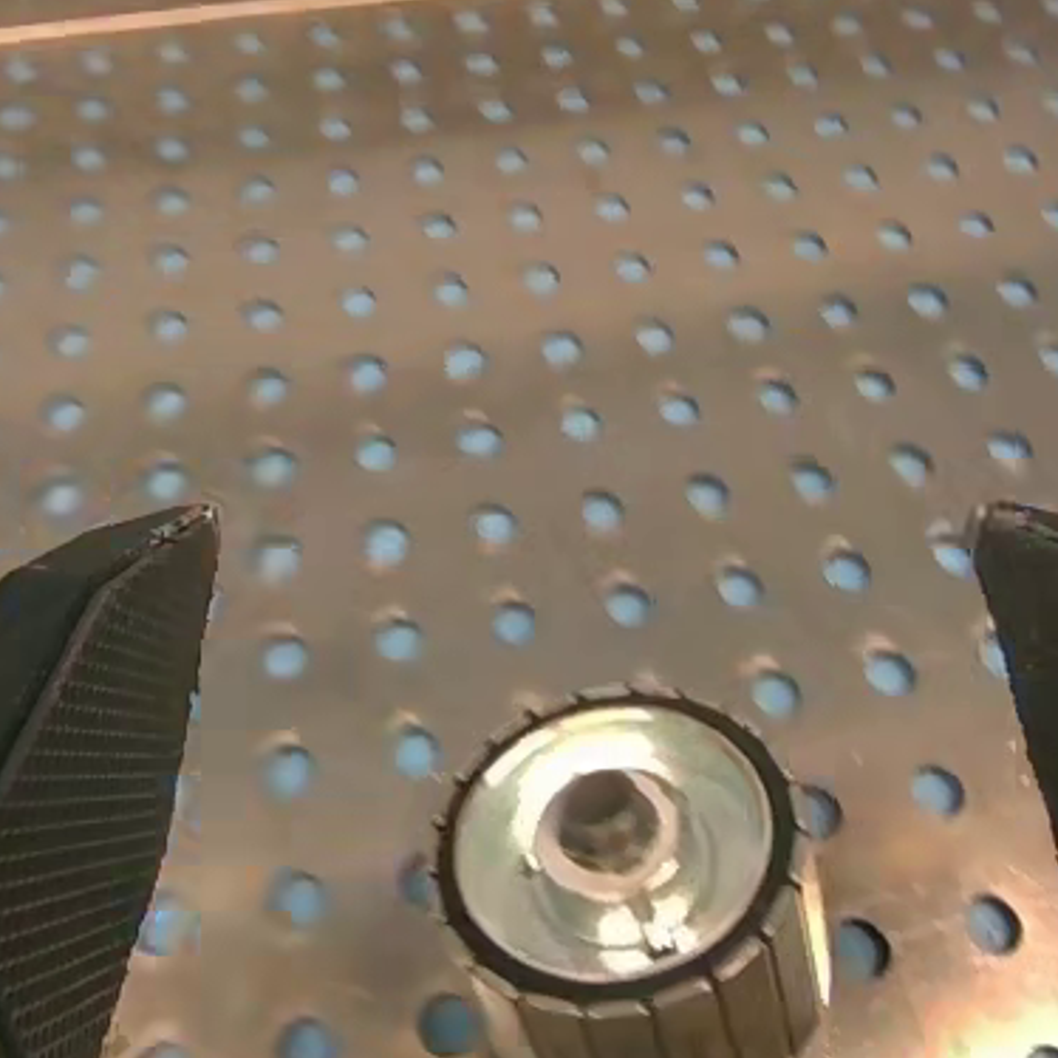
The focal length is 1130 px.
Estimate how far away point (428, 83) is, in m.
0.234
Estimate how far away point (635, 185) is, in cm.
21.6
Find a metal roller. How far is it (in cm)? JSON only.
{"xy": [626, 878], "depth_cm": 11.0}
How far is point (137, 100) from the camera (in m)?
0.233
